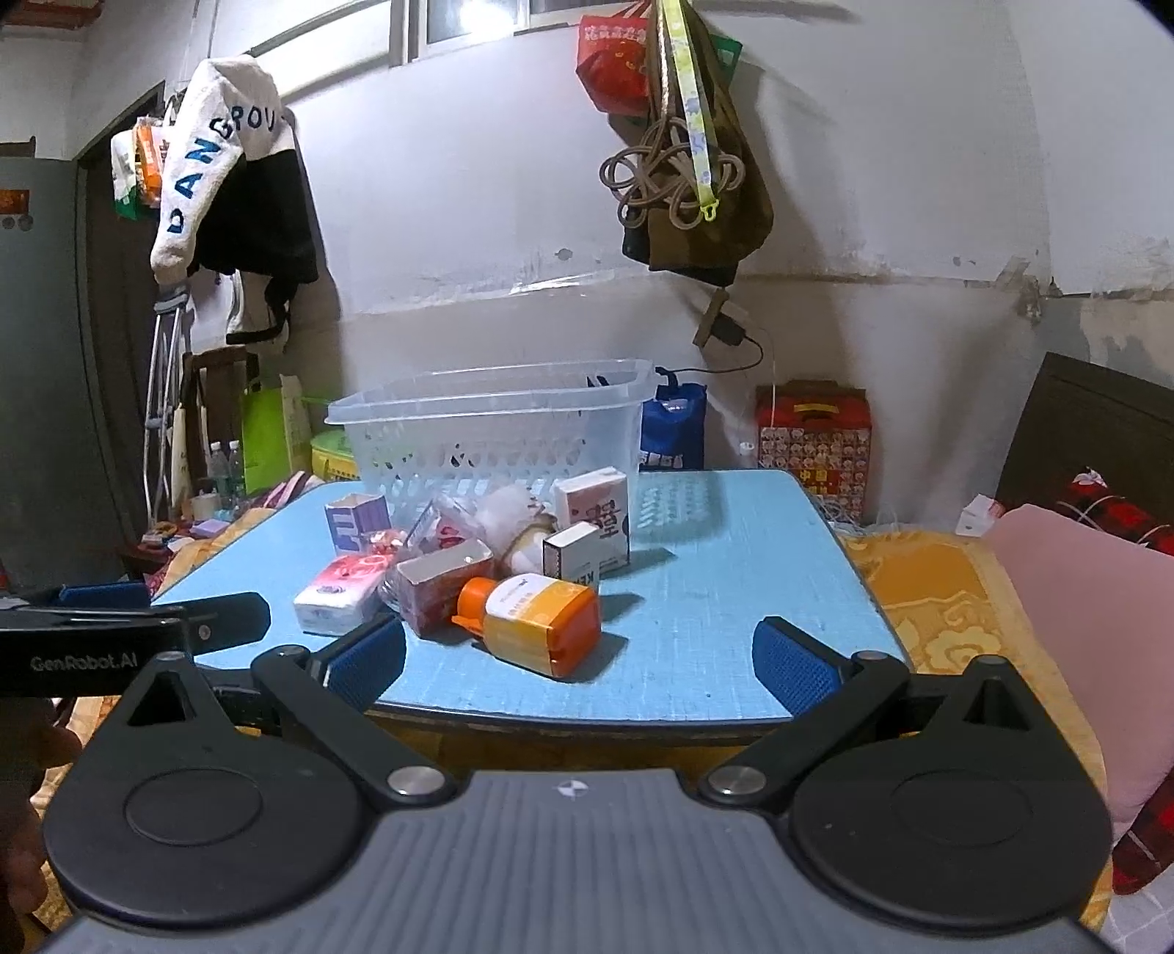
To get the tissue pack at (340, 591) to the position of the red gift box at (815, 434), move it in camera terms 0.654 m right, 0.186 m up and 0.755 m forward.
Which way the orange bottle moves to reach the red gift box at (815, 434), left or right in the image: right.
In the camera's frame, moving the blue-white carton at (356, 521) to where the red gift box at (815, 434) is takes 0.673 m right, 0.145 m up and 0.680 m forward.
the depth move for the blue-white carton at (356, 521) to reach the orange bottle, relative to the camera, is closer
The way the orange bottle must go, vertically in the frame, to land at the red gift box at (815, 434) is up.
